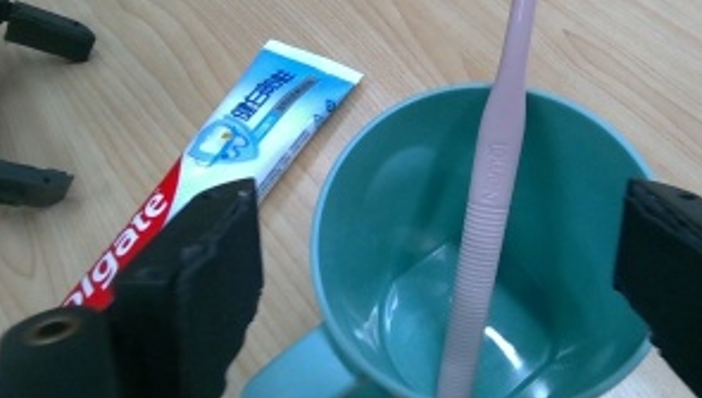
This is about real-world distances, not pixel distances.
What is the distance between pixel 679,141 and pixel 453,249, measured point to point? Tell me briefly.
I'd say 126 millimetres.
What's the distance from my viewpoint to the teal cup seen at 591,151? Tell me briefly.
About 137 millimetres.
camera to the pink toothbrush distance pls
Tell me briefly.
144 millimetres or so.
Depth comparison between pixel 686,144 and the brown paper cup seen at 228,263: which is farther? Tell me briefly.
This photo doesn't show any brown paper cup.
